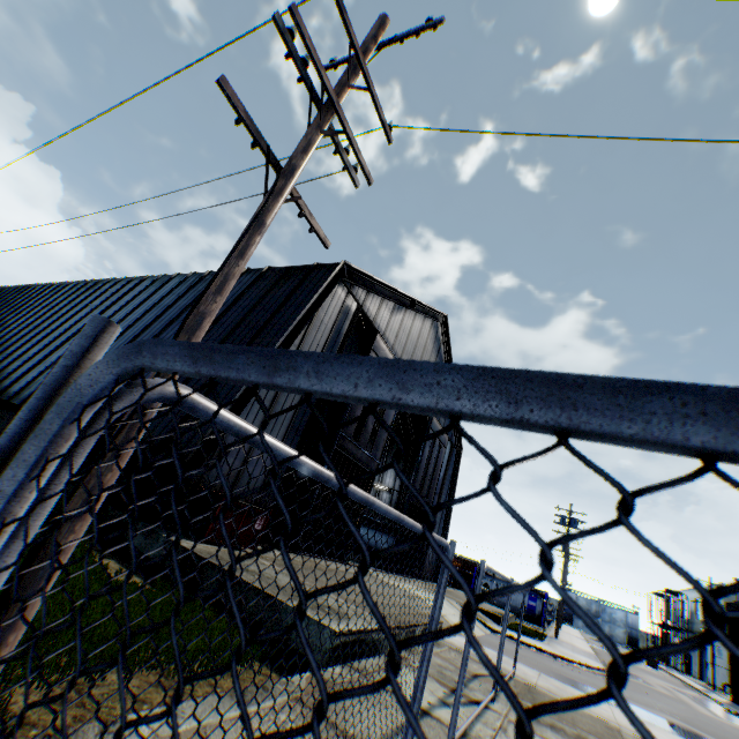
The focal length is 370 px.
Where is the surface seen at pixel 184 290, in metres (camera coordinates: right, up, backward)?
(-9.52, 4.06, -18.98)

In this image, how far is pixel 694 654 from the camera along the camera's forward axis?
46.2 meters

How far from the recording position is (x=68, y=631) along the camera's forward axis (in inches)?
167

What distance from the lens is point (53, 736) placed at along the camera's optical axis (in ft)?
8.75

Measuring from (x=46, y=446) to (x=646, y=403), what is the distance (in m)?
0.97

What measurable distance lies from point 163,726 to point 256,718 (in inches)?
39.5

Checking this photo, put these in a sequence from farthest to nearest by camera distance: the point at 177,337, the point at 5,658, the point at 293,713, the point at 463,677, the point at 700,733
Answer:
the point at 700,733, the point at 463,677, the point at 293,713, the point at 177,337, the point at 5,658

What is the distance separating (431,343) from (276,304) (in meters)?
13.3

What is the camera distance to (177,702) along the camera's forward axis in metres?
0.39

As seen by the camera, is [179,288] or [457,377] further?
[179,288]

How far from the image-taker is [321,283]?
14.6 metres

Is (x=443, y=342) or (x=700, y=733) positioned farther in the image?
(x=443, y=342)

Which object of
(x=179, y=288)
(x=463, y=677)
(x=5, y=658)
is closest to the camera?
(x=5, y=658)

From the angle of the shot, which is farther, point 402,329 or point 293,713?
point 402,329

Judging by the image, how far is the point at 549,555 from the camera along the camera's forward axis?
1.05 feet

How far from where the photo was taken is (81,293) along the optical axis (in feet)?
80.3

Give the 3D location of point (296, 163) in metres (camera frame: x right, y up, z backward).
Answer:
(-0.93, 2.61, -4.69)

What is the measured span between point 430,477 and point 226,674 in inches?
917

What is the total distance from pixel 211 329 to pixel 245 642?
1593cm

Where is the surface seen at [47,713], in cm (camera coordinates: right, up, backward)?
(-271, -289, -311)

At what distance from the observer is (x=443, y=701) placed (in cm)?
619

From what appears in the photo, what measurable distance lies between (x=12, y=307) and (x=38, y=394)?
38254 millimetres

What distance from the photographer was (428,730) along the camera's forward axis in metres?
4.94
